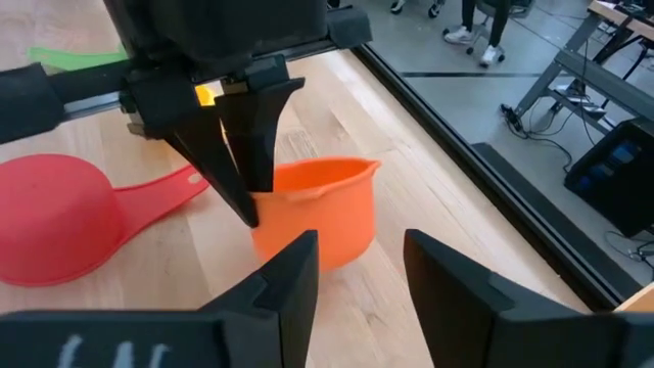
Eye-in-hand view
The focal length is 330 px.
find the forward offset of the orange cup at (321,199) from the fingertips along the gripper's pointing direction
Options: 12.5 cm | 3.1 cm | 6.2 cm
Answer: 6.2 cm
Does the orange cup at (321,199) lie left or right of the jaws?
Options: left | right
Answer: left
